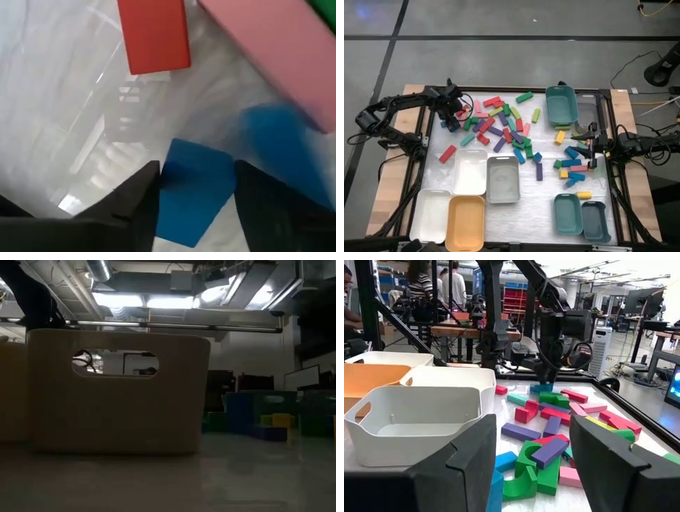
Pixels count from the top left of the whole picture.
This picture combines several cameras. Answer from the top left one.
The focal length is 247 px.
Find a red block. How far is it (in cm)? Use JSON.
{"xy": [153, 31], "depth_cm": 9.0}
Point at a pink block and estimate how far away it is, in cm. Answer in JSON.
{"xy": [287, 58], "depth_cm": 8.7}
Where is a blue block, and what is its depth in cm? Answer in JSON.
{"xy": [192, 192], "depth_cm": 10.0}
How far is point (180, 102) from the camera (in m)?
0.112
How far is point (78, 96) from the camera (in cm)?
11.7
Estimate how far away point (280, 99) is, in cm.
10.6
